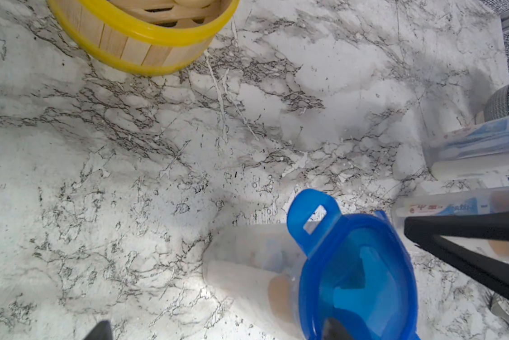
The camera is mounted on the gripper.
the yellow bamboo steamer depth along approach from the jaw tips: 17.1 cm
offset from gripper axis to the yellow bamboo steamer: 4.9 cm to the left and 6.5 cm up
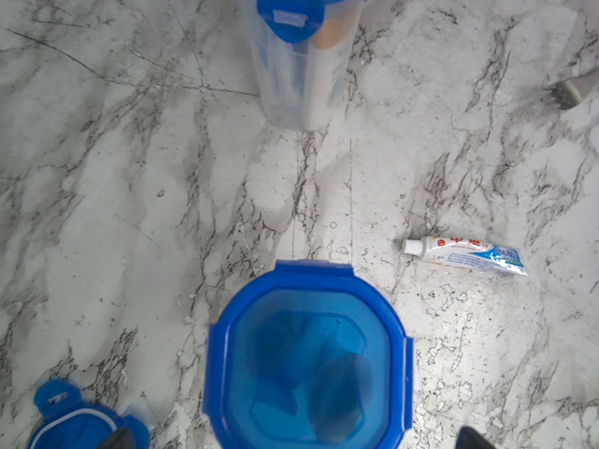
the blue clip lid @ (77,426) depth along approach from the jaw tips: 11.0 cm
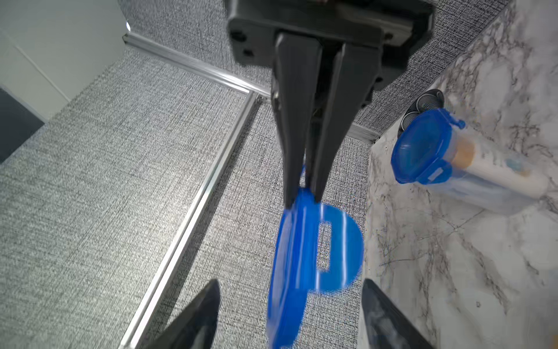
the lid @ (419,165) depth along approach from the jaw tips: 14.1 cm
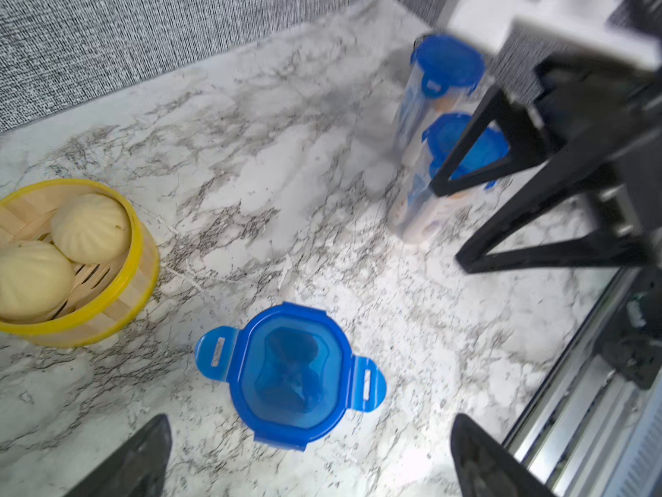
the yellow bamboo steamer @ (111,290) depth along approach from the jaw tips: 17.4 cm
